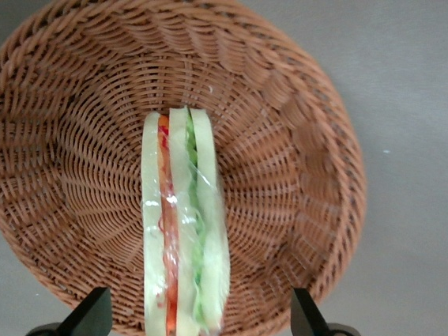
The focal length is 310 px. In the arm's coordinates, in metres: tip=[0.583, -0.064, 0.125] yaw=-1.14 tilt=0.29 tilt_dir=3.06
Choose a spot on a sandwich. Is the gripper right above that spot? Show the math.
Sandwich: pixel (185, 229)
Spot straight below the gripper: (214, 255)
Offset right in the image ~ -0.019 m
Offset up in the image ~ 0.016 m
Image right, in the arm's axes = (cos(yaw), sin(yaw)) = (cos(-1.14), sin(-1.14)) = (0.418, -0.909)
Image up, in the arm's axes = (-sin(yaw), cos(yaw)) = (0.909, 0.418)
Move = offset right * image right + offset up * image up = -0.019 * (0.418, -0.909) + 0.016 * (0.909, 0.418) = (0.007, 0.024) m
Target = tip + move = (0.583, -0.064) + (0.007, 0.024) = (0.590, -0.040) m
Distance to move = sqrt(0.007**2 + 0.024**2) = 0.025 m
Lined up (within 0.02 m)? 0.025 >= 0.02, so no
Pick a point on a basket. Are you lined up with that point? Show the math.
Basket: pixel (303, 157)
Spot straight below the gripper: (214, 255)
Offset right in the image ~ 0.057 m
Offset up in the image ~ 0.044 m
Image right, in the arm's axes = (cos(yaw), sin(yaw)) = (cos(-1.14), sin(-1.14)) = (0.418, -0.909)
Image up, in the arm's axes = (-sin(yaw), cos(yaw)) = (0.909, 0.418)
Move = offset right * image right + offset up * image up = 0.057 * (0.418, -0.909) + 0.044 * (0.909, 0.418) = (0.064, -0.033) m
Target = tip + move = (0.583, -0.064) + (0.064, -0.033) = (0.647, -0.097) m
Distance to move = sqrt(0.064**2 + (-0.033)**2) = 0.072 m
Lined up (within 0.02 m)? 0.072 >= 0.02, so no
